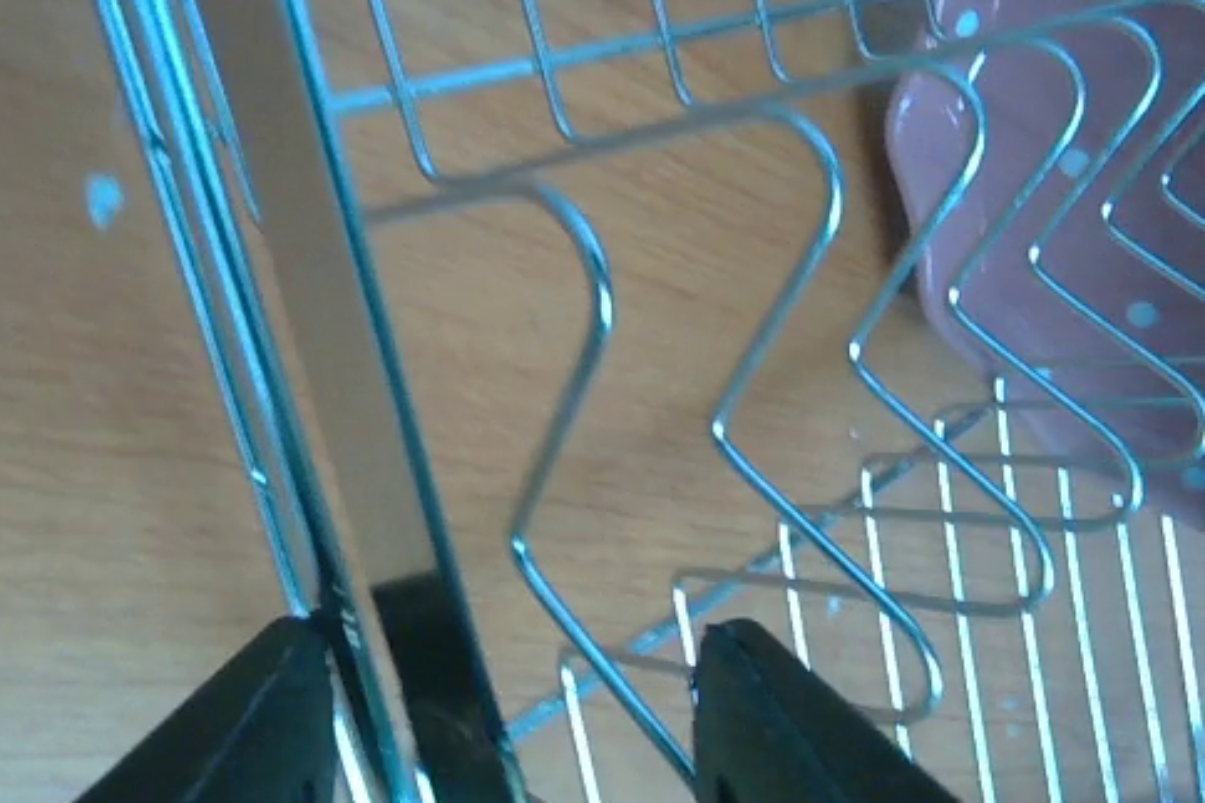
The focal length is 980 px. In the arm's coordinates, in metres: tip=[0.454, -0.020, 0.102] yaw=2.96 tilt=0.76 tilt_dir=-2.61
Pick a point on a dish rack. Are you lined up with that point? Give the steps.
Dish rack: at (985, 585)
Where the gripper would land if lowered vertically: (223, 548)
Gap right in the picture: about 0.238 m
Gap up in the picture: about -0.040 m
Picture right, in the arm's axes = (cos(yaw), sin(yaw)) = (cos(2.96), sin(2.96)) = (-0.984, 0.181)
Picture up, in the arm's axes = (-sin(yaw), cos(yaw)) = (-0.181, -0.984)
Move = gap right * picture right + gap up * picture up = 0.238 * (-0.984, 0.181) + (-0.040) * (-0.181, -0.984) = (-0.227, 0.082) m
Goal = tip + move = (0.454, -0.020) + (-0.227, 0.082) = (0.227, 0.062) m
Length of the move = sqrt((-0.227)^2 + 0.082^2) = 0.241 m
Lined up (within 0.02 m)? 0.241 >= 0.02, so no
